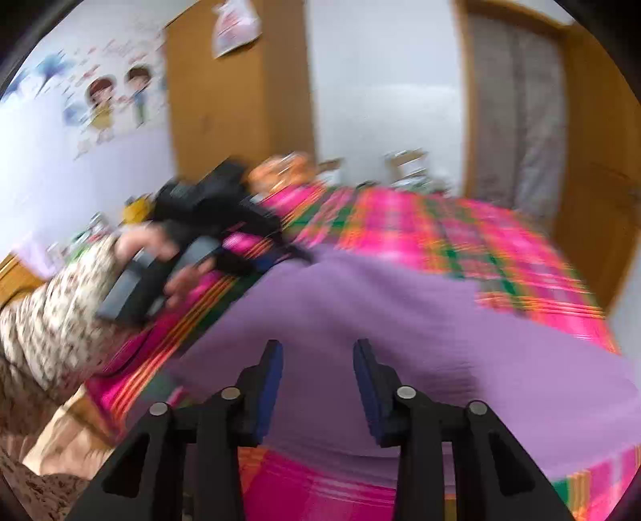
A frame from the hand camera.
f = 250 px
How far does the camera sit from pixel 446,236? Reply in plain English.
The estimated depth of pixel 446,236 from the camera is 400 mm.
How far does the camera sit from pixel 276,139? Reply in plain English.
The estimated depth of pixel 276,139 from the camera is 1089 mm.
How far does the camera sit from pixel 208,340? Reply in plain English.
The estimated depth of pixel 208,340 from the camera is 210 mm.
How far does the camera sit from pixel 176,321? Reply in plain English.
The estimated depth of pixel 176,321 from the camera is 264 mm.
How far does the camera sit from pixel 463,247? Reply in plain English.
The estimated depth of pixel 463,247 from the camera is 364 mm.
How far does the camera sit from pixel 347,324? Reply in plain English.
The estimated depth of pixel 347,324 from the camera is 219 mm.
